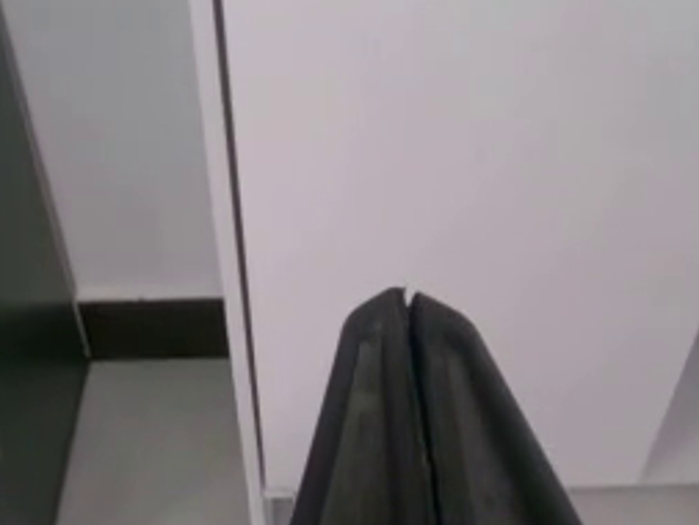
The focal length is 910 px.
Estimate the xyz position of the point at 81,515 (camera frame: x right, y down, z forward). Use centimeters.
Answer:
(-19.2, 18.0, 62.5)

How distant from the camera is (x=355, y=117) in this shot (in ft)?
1.143

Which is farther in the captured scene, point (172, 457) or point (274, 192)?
point (172, 457)

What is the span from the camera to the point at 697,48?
33.7cm

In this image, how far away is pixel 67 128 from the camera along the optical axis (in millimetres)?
612

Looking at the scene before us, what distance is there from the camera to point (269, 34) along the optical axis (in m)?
0.326

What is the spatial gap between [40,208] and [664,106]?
16.49 inches

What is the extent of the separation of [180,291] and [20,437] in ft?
0.620

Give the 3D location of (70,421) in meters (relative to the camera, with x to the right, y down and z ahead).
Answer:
(-0.212, 0.120, 0.669)

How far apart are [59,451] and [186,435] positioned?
95 millimetres

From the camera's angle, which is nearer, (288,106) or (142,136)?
(288,106)

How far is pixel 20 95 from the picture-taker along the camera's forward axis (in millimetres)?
581

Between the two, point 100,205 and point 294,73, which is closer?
point 294,73

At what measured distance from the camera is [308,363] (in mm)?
432

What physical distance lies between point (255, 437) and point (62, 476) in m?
0.241

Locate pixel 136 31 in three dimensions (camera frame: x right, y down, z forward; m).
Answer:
(-0.131, -0.139, 0.565)

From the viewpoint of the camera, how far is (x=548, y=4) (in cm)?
32.5

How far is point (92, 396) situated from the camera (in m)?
0.702

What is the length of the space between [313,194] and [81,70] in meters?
0.277

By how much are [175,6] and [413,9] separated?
0.271 m

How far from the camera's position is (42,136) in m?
0.613
